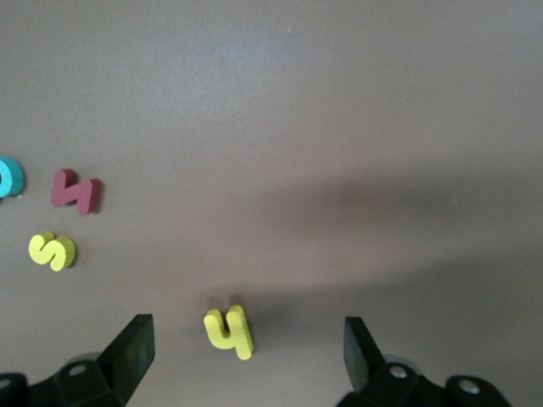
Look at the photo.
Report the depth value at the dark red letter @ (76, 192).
~19.0 cm.
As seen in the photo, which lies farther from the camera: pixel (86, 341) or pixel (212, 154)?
Pixel (86, 341).
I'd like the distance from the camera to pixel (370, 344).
~12.2 cm.
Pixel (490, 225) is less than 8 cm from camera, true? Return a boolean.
False
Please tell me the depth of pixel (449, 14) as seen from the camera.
~15.9 cm.
